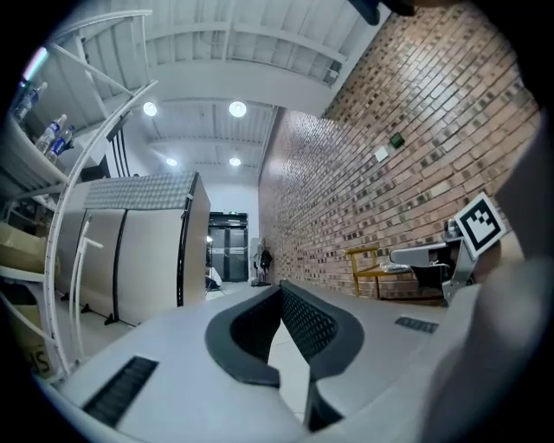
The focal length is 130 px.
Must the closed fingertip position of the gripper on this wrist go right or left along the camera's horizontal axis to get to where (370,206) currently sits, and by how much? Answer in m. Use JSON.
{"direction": "right", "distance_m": 0.699}

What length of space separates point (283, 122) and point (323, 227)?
3131mm

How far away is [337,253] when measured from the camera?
1.218m

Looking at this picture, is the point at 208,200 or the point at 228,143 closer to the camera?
the point at 208,200

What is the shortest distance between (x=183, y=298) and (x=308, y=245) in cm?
157.2

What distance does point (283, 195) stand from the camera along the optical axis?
9.414 feet

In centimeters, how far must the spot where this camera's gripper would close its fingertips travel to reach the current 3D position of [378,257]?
100.8

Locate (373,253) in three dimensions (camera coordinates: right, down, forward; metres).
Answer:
(0.607, 0.221, 0.711)

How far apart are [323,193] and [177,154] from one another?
7.015 metres

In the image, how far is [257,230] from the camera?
19.840 feet

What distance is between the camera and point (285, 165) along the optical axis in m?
2.801

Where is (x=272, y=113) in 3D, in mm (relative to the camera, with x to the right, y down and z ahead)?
(-209, -3666, 3847)

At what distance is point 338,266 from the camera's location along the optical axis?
1.174 metres

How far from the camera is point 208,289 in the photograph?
124.06 inches

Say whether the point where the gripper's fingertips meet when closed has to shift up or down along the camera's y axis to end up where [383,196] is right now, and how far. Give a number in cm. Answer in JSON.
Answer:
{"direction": "up", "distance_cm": 20.7}

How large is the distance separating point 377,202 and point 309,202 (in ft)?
3.336

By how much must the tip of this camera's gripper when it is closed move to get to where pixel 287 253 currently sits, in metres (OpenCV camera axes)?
(0.179, 0.623, 2.384)

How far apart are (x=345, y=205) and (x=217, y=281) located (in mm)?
3845

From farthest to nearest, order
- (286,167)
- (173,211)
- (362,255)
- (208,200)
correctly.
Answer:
1. (286,167)
2. (208,200)
3. (173,211)
4. (362,255)

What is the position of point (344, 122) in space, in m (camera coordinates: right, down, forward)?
(0.678, -0.992, 1.084)

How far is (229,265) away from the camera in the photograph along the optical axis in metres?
5.377

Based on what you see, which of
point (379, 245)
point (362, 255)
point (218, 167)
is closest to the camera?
point (379, 245)

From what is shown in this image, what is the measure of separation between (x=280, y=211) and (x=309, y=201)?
129.0cm

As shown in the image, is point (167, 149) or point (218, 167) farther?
point (218, 167)

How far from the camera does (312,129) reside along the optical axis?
5.475ft

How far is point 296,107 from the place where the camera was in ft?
4.455

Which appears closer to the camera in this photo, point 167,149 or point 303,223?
point 303,223
